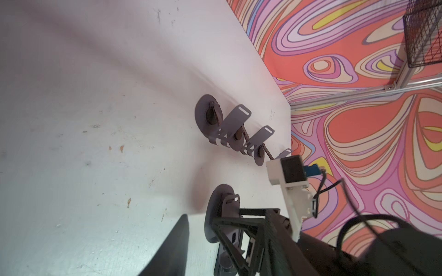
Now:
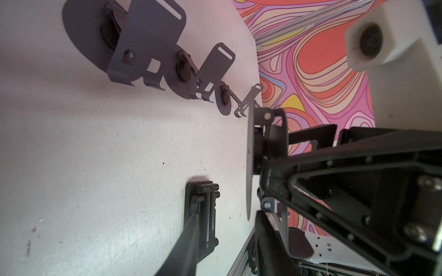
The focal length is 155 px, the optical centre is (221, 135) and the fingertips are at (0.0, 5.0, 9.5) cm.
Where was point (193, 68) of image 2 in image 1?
[245, 134]
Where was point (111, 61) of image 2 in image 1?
[212, 133]
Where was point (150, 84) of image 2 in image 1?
[223, 144]
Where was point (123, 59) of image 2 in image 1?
[217, 131]
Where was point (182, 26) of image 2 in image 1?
[248, 117]
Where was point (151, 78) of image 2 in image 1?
[224, 140]
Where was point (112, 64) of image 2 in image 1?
[212, 134]
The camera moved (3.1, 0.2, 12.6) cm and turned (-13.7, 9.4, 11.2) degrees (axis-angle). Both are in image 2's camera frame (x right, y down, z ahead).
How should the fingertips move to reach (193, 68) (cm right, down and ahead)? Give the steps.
In image 1: (245, 134)
Lens distortion: small, but non-square pixels can throw off triangulation
Depth by eye ≈ 25.5 cm
Right of the camera ≈ -4.7 cm
Down from the camera ≈ -10.4 cm
Offset = (right, down, depth) − fingertips = (-4.7, -10.4, 25.5) − (0.0, 5.0, 9.5) = (-4.7, -15.4, 16.0) cm
Between the fingers? no
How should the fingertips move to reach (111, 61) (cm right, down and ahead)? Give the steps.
In image 1: (212, 133)
Lens distortion: small
With the camera's turn undone = (212, 133) rotated by (13.7, -9.4, -11.2) degrees = (181, 99)
Disparity in x = 181 − 111 = 70 px
Pixels from centre = 181 − 221 = -40 px
Depth = (focal length × move right − pixels from centre × move ahead) / disparity = (155 × 3.1 − (-40) × 12.6) / 70 = (480.5 − (-504)) / 70 = 984.5 / 70 = 14.1 cm
Right of the camera ≈ -10.1 cm
Down from the camera ≈ -6.3 cm
Offset = (right, down, depth) − fingertips = (-10.1, -6.3, 14.1) − (0.0, 5.0, 9.5) = (-10.1, -11.3, 4.6) cm
Between the fingers? no
